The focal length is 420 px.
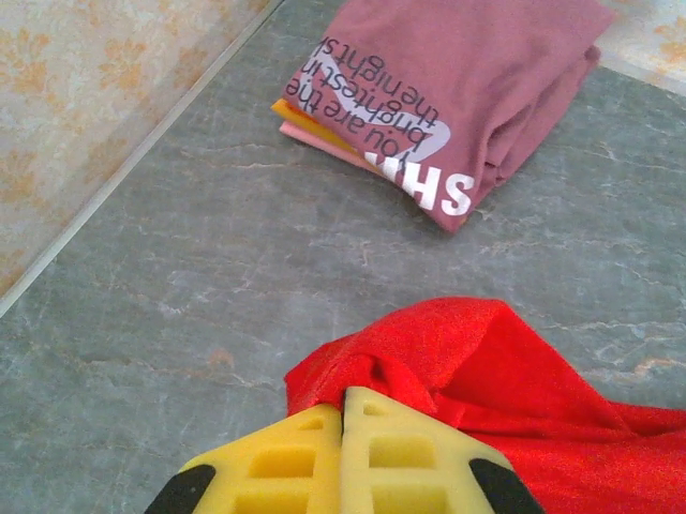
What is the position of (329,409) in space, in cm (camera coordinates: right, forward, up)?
(-0.2, 8.3, -3.0)

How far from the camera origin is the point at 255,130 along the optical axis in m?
0.398

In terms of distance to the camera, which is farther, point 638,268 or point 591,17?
point 638,268

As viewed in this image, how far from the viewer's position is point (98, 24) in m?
0.350

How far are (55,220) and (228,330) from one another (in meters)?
0.222

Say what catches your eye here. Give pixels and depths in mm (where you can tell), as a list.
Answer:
- red cloth (473, 353)
- folded maroon-pink t-shirt (460, 96): 320 mm

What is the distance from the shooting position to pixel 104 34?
36.0 centimetres

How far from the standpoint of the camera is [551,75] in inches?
12.36

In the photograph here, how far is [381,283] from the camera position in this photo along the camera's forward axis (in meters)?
0.338

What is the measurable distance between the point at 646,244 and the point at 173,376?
39.4 centimetres

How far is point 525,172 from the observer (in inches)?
14.74

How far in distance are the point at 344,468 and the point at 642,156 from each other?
43.8 centimetres

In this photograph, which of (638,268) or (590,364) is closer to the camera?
(590,364)

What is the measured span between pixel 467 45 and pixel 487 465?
329 mm

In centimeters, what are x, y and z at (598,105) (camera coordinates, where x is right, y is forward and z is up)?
(25.1, 40.2, 14.7)

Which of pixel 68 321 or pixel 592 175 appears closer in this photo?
pixel 68 321

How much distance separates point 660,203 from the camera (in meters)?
0.360

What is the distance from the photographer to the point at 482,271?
0.340 meters
